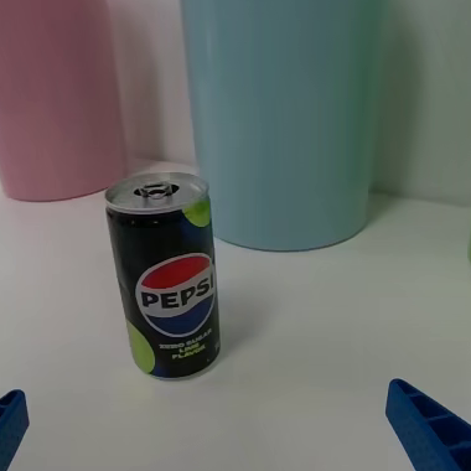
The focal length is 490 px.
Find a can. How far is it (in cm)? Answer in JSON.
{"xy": [162, 239], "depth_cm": 22.8}
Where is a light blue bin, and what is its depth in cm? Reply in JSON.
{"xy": [283, 50], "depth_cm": 31.6}
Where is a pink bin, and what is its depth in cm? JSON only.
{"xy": [39, 63], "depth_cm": 45.7}
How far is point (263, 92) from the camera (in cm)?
33.2
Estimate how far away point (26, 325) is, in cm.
32.6
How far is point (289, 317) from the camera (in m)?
0.313
